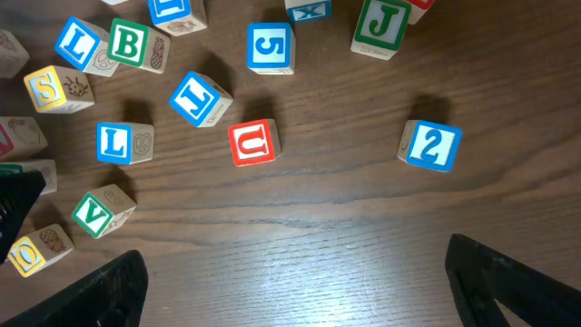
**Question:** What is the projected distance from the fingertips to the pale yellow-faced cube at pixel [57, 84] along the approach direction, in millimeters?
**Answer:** About 158 millimeters, forward only.

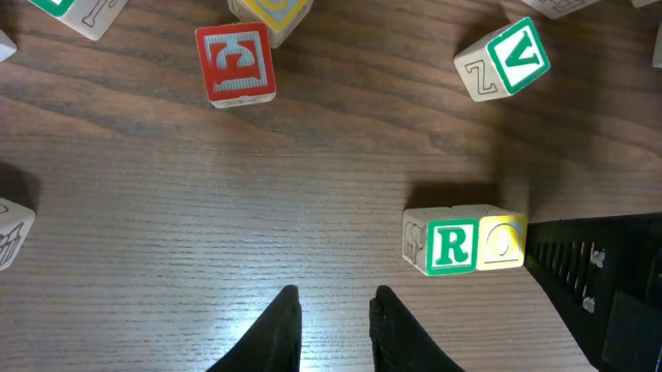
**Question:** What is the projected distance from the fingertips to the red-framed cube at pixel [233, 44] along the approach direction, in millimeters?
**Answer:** About 79 millimeters, forward only.

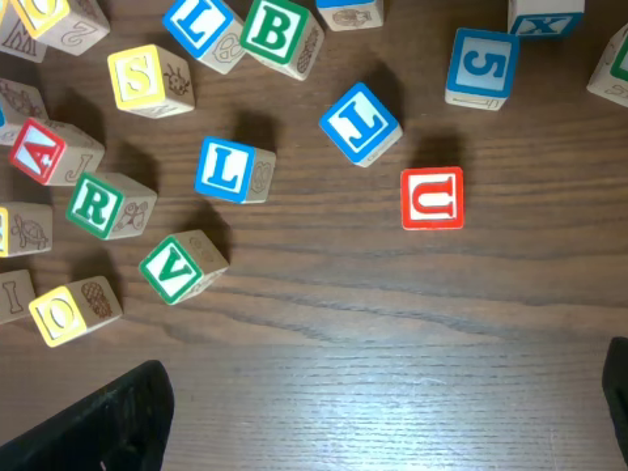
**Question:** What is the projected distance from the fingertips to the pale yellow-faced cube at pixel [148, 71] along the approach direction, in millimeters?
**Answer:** About 168 millimeters, forward only.

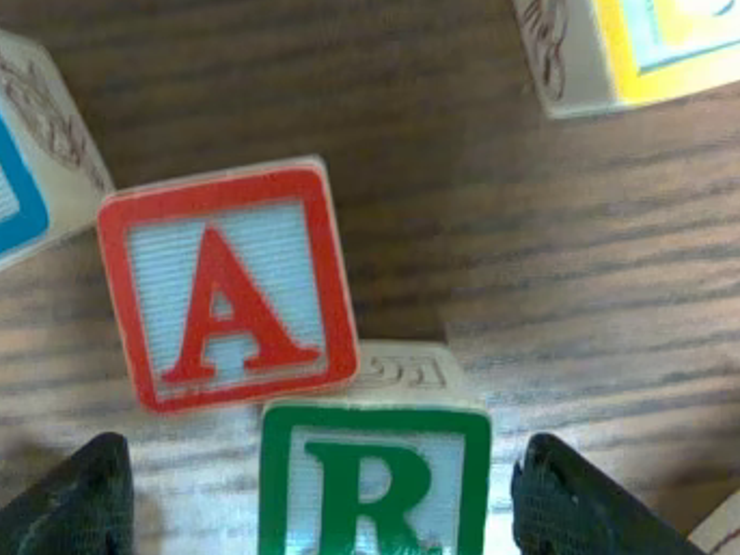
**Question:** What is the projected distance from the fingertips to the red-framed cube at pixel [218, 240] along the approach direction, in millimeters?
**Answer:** About 7 millimeters, forward only.

